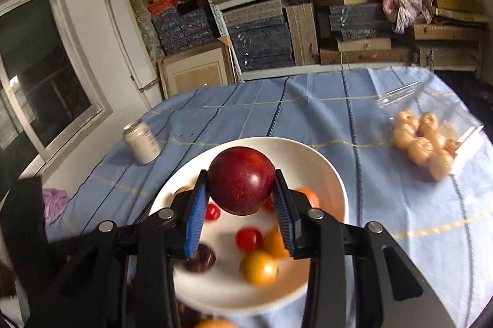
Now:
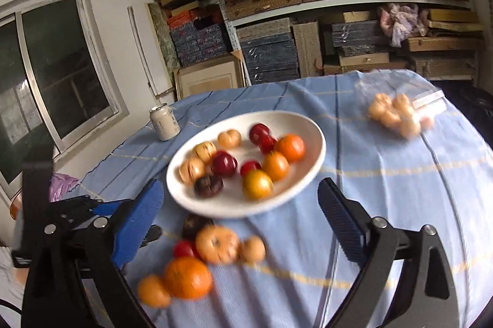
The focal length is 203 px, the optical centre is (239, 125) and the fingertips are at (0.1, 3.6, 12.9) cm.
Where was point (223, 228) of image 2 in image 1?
[224, 322]
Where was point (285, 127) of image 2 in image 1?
[290, 161]
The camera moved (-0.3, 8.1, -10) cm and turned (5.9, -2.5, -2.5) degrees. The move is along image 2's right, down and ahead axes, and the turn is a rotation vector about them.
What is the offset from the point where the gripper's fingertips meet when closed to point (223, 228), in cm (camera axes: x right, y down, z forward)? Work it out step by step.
Same point in image 1: (224, 322)
Lens distortion: too large to triangulate
Depth: about 19.8 cm
Right of the camera: about -1.7 cm
Down from the camera: about 11.1 cm
From the fingertips = (right, down, depth) - fingertips = (-1.7, 11.1, 19.8) - (0.1, 3.6, 12.9) = (-1.8, 7.5, 6.9) cm
Would the fingertips close on that exact spot? no
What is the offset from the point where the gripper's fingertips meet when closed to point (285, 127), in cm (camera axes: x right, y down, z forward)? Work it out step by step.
Same point in image 1: (290, 161)
Lens distortion: small
Without the rotation = (290, 161) rotated by (-5.9, 2.5, 2.5) degrees = (299, 186)
Parallax in y = 186 - 127 = 59 px
Pixels from centre = 186 - 125 = 61 px
Depth = (focal length * move down - pixels from centre * move ahead) / parallax = (203 * 8.1 - 61 * (-10)) / 59 = (1644.3 - (-610)) / 59 = 2254.3 / 59 = 38.2 cm
Right of the camera = (x - centre x) * depth / focal length = (285 - 239) * 38.2 / 203 = 8.7 cm
Down from the camera = (y - centre y) * depth / focal length = (127 - 125) * 38.2 / 203 = 0.4 cm
From the fingertips = (right, down, depth) - fingertips = (8.7, 0.4, 38.2) - (0.1, 3.6, 12.9) = (8.6, -3.2, 25.3) cm
Would the fingertips close on that exact spot? no
